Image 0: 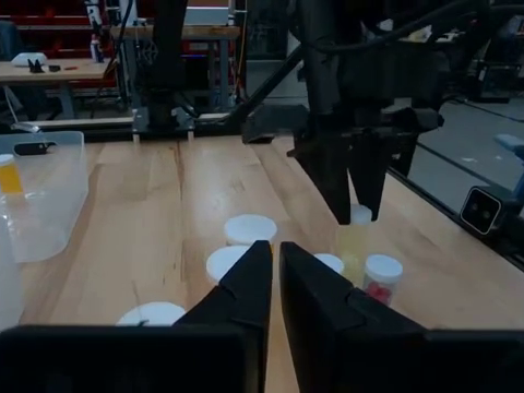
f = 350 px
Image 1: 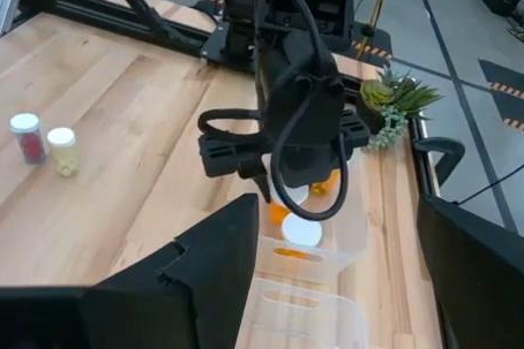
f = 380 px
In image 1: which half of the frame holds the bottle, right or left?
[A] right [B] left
B
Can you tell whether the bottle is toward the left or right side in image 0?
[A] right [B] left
A
